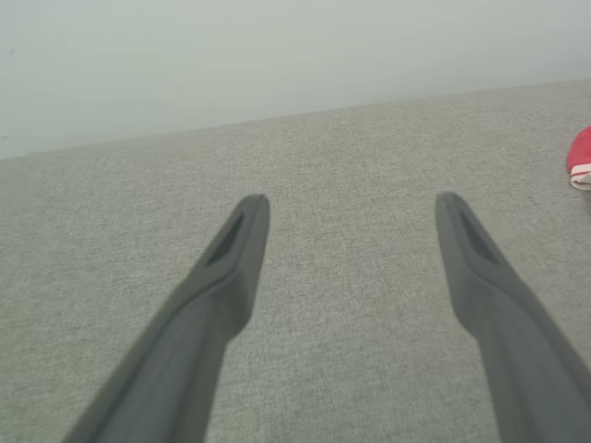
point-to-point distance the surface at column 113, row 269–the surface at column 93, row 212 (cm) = 6.9
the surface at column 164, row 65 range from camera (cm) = 54.6
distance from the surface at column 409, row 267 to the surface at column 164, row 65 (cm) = 45.2
